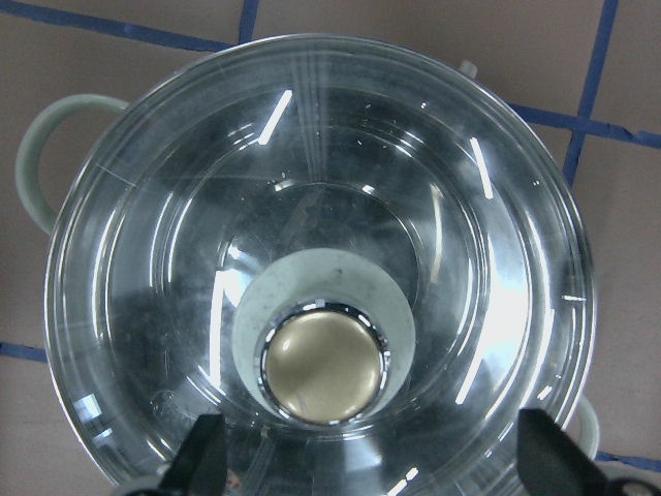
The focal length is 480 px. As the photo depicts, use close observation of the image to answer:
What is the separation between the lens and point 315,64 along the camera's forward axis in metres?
0.202

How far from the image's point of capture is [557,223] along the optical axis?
211 mm

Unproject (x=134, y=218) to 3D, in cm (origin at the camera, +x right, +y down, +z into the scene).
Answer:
(-9.4, -1.4, 22.8)

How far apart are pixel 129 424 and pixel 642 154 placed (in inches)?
14.36

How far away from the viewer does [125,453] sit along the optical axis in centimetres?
21.8

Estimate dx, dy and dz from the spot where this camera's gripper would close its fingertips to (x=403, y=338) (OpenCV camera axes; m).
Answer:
(0.014, -0.025, 0.015)

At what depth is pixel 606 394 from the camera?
0.359 m

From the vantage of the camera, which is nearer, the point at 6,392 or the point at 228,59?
the point at 228,59

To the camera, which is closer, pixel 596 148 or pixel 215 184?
pixel 215 184

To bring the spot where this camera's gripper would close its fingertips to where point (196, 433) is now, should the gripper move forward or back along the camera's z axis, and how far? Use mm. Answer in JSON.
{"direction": "back", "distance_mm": 30}

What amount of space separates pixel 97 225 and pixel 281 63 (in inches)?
4.21

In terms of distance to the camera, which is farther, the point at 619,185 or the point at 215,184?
the point at 619,185

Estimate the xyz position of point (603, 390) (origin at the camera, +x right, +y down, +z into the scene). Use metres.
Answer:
(0.203, 0.106, 0.358)

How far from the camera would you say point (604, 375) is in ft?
1.170

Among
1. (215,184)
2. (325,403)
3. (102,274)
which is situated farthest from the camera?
(215,184)

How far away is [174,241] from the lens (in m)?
0.260

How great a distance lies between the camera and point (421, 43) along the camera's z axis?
1.071ft

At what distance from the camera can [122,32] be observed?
1.058ft

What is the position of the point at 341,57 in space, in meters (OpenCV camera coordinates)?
(0.004, -0.079, 0.199)

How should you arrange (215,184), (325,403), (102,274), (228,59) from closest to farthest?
(325,403), (228,59), (102,274), (215,184)

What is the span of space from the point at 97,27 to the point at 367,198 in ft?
0.714

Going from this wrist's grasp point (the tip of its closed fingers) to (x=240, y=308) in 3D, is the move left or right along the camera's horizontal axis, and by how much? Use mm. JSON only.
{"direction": "left", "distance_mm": 46}

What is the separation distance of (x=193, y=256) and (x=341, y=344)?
5.89 inches

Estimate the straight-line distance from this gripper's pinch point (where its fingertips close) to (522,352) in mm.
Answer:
109

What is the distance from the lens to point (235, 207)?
27.9 centimetres

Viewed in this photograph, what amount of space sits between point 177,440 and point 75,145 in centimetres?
21.5

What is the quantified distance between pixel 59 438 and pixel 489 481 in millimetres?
307
